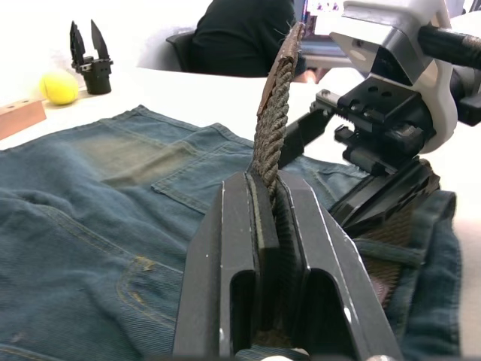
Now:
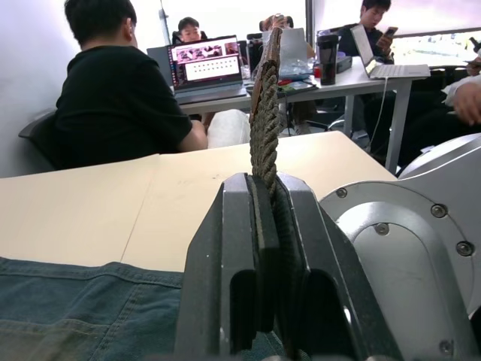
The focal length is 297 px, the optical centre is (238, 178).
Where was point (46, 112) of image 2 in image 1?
[187, 30]
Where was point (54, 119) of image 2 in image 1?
[192, 37]
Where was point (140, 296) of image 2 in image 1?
[232, 147]
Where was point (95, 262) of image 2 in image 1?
[203, 126]
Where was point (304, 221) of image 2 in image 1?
on the gripper
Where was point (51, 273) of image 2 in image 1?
[174, 123]
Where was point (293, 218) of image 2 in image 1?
on the gripper
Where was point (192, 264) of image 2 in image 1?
on the gripper
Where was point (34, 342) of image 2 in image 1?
[159, 148]
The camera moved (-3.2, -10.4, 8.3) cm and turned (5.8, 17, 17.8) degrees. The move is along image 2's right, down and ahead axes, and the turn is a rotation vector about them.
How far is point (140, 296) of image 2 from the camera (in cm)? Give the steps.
In image 1: (232, 147)
Lens distortion: small
With the camera's turn undone = (232, 147) rotated by (-5.8, -17, -17.8) degrees = (137, 194)
Parallax in y = 194 − 296 = -102 px
Pixels from centre = 194 − 178 = 16 px
Depth = (focal length × move down − pixels from centre × move ahead) / parallax = (297 × (-10.4) − 16 × 8.3) / (-102) = (-3088.8 − 132.8) / (-102) = -3221.6 / (-102) = 31.6 cm
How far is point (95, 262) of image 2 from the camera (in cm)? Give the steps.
In image 1: (203, 126)
Lens distortion: small
With the camera's turn undone = (203, 126) rotated by (-5.8, -17, -17.8) degrees = (99, 182)
Parallax in y = 182 − 262 = -80 px
Pixels from centre = 182 − 178 = 4 px
Depth = (focal length × move down − pixels from centre × move ahead) / parallax = (297 × (-10.4) − 4 × 8.3) / (-80) = (-3088.8 − 33.2) / (-80) = -3122 / (-80) = 39.0 cm
